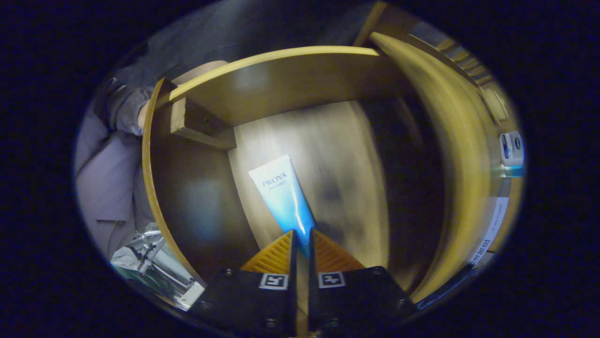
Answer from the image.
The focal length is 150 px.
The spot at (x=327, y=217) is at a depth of 18 centimeters.
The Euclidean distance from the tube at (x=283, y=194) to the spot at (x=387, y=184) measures 13 centimeters.
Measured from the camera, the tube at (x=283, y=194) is 16 centimeters away.
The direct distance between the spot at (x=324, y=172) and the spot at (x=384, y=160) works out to 8 centimeters.
